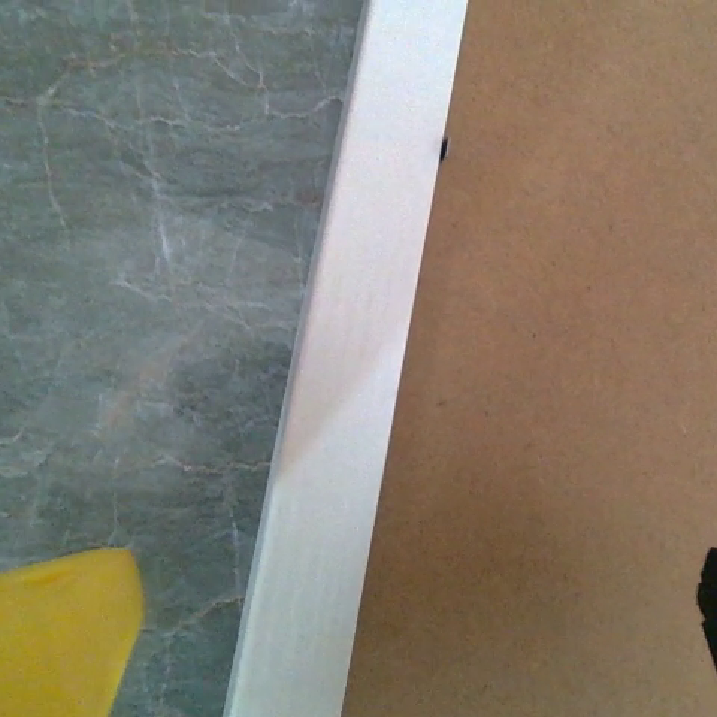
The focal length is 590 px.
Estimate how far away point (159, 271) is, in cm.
11.9
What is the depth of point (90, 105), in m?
0.117
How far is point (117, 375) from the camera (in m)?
0.116
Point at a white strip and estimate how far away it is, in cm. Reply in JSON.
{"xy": [296, 634], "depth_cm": 10.5}
